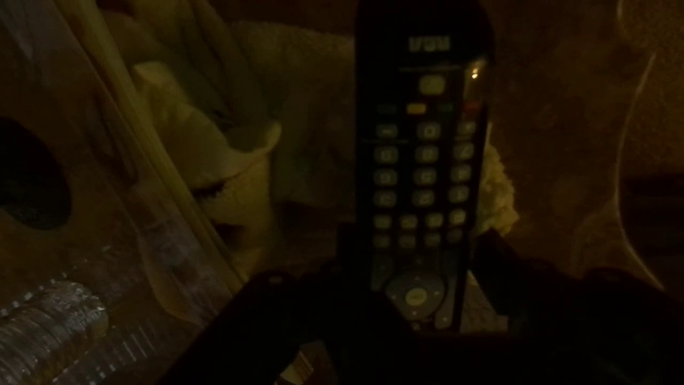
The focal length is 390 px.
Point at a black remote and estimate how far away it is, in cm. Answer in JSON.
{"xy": [424, 39], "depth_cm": 12.2}
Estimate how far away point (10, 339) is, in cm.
29.4
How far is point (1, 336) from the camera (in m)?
0.29
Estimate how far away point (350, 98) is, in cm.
17.9
